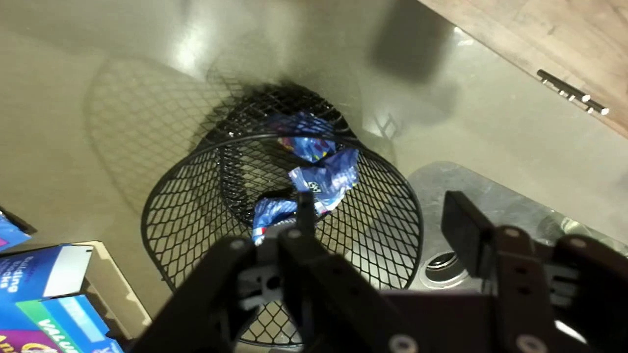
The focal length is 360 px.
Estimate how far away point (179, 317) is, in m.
0.09
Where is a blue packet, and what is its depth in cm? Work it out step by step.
Pixel: (275, 210)
Edges: (259, 201), (277, 224)
Size in the image = sqrt((277 - 259)^2 + (224 - 201)^2) = 29 px
Real size ≈ 2.6 cm
Depth = focal length * real size / size in the image = 360 * 2.6 / 29 = 32.3 cm
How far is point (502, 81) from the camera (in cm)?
29.4
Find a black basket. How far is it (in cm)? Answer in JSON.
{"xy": [203, 197], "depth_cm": 33.3}
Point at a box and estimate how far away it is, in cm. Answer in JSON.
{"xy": [70, 307], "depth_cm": 31.3}
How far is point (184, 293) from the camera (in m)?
0.09
